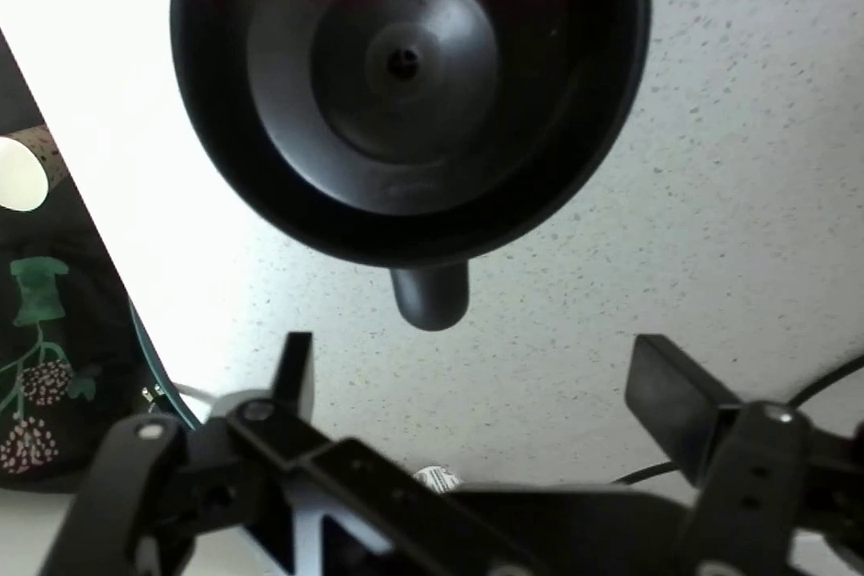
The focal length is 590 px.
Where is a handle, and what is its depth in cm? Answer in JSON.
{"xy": [430, 289], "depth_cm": 21.4}
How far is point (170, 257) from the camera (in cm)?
40.5
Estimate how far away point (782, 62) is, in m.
0.317
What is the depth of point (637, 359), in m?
0.156
